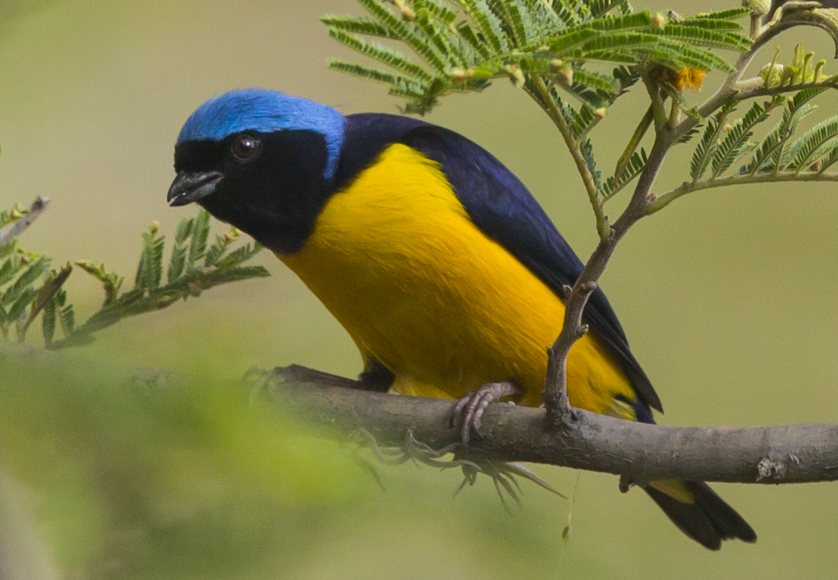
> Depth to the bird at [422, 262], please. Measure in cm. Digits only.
19.0
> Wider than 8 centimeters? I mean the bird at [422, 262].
no
